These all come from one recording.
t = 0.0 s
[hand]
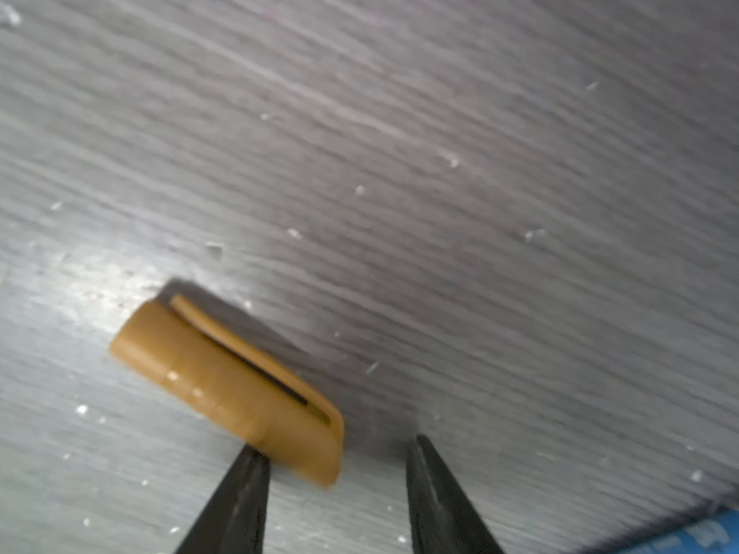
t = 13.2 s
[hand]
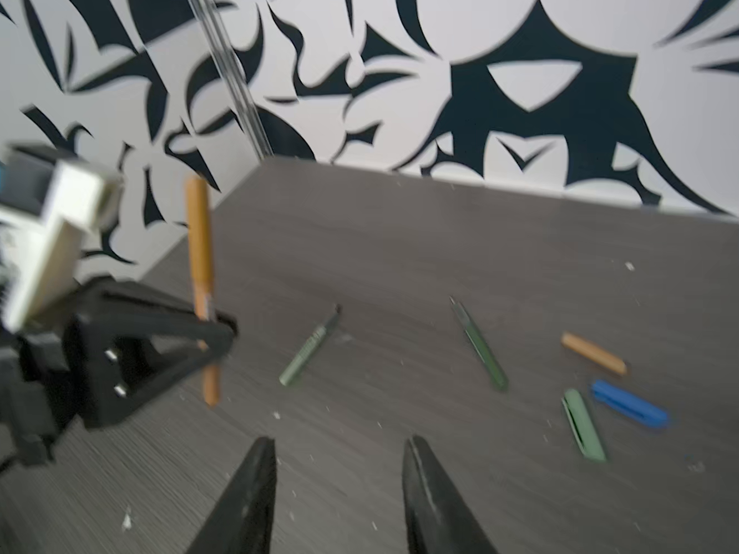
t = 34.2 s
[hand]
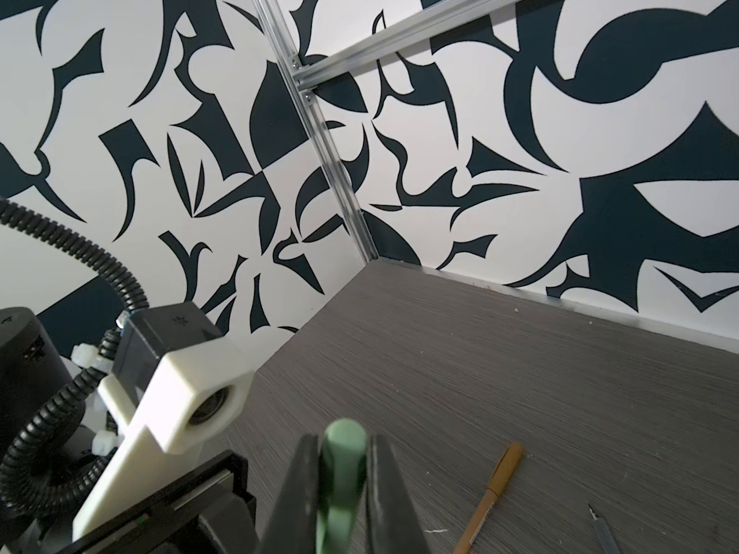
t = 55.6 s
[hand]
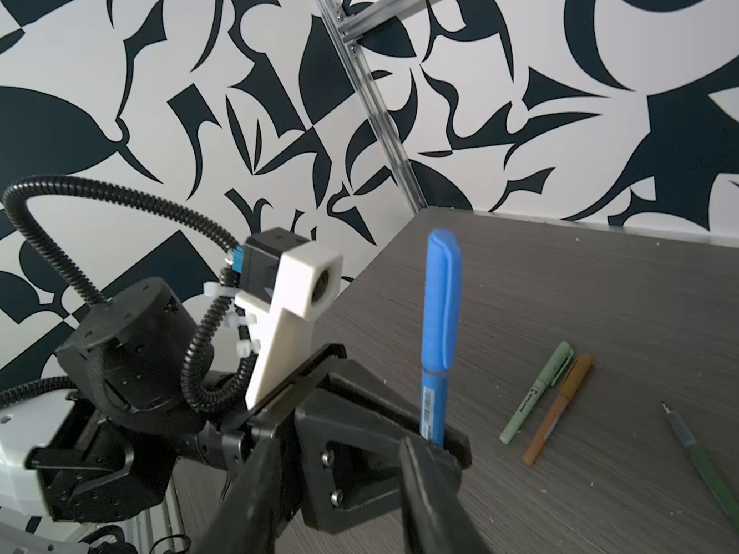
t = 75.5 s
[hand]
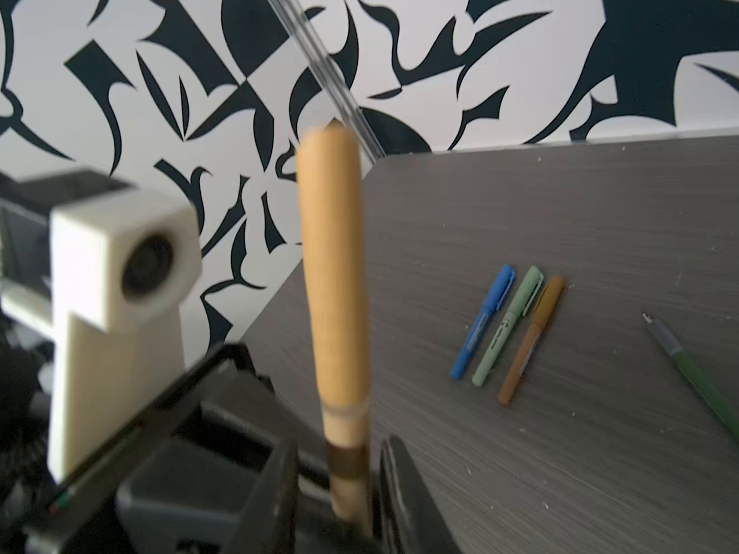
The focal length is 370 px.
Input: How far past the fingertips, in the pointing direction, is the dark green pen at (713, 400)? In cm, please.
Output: ~12.1 centimetres
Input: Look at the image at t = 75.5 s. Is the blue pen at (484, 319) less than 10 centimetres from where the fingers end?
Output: no
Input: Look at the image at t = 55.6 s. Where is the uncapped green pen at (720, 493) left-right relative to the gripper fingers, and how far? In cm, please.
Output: right 30.6 centimetres
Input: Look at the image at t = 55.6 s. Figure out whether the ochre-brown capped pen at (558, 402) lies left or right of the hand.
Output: right
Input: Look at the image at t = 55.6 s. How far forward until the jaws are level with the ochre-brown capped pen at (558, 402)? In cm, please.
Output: ~22.3 centimetres
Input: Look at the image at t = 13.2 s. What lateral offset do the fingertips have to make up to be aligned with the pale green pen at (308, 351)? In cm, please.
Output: left 3.8 centimetres
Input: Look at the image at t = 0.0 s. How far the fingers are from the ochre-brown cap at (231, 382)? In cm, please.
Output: ~3.3 centimetres
